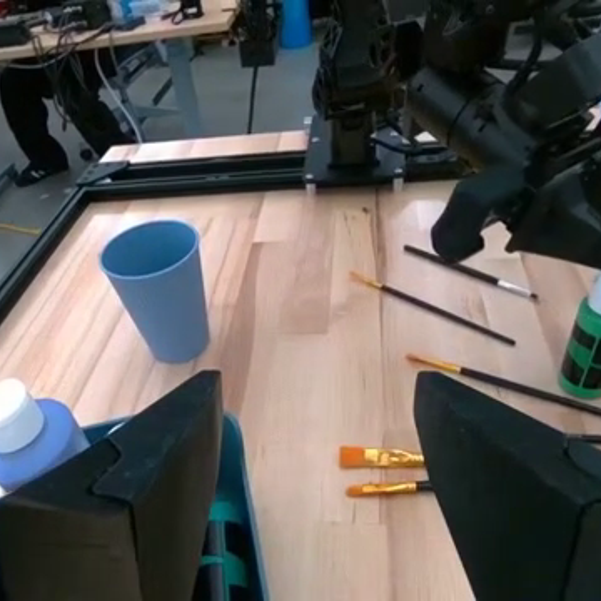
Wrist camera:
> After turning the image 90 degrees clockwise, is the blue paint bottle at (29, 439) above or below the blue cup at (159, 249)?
Above
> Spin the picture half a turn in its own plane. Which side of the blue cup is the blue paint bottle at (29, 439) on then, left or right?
Right
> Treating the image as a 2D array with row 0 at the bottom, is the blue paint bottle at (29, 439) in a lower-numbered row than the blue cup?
Yes
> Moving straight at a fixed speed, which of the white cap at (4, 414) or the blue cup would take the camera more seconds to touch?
The blue cup
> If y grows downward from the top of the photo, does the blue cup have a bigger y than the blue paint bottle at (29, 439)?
No
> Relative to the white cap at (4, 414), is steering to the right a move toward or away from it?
Away from
